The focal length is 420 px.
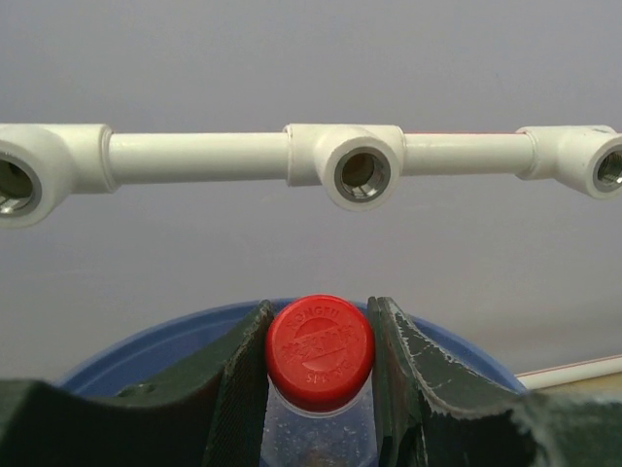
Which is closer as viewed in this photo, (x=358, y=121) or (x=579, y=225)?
(x=358, y=121)

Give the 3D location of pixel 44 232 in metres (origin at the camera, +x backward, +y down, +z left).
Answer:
(-0.428, -0.001, 0.257)

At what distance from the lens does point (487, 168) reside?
0.802 feet

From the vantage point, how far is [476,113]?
18.65 inches

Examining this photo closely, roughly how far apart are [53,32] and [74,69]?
0.032 m

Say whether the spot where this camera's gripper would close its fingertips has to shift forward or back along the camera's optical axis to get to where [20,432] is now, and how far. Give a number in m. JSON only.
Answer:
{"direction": "back", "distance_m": 0.114}

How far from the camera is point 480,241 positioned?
0.531m

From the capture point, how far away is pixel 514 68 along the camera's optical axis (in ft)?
1.526

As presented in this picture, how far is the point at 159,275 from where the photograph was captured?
0.466 meters

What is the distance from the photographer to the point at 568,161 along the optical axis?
0.235 m

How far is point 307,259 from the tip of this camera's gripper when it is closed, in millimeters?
345

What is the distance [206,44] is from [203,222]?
175 millimetres

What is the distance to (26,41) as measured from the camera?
39.0 cm

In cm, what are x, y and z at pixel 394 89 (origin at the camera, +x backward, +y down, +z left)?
(-45.0, -15.7, -9.1)

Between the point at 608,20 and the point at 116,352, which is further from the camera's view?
the point at 608,20

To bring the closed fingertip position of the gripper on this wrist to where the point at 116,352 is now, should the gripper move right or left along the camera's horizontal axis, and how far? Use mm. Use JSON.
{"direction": "left", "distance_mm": 117}

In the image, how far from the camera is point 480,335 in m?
0.580

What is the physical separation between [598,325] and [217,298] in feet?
1.910

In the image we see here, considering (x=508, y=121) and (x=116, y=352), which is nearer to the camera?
(x=116, y=352)

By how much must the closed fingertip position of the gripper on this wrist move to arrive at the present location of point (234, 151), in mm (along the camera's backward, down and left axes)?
(-68, -67, 45)

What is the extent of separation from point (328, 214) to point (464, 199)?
173 millimetres

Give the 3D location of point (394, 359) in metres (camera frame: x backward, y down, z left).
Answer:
(-0.088, 0.027, -0.018)

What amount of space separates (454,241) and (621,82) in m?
0.293

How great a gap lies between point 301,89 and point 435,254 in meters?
0.258

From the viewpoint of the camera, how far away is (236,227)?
0.463 metres

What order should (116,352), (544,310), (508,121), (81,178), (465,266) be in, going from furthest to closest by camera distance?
(544,310) > (465,266) > (508,121) > (116,352) > (81,178)

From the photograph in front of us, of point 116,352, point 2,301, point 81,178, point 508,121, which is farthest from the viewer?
point 508,121
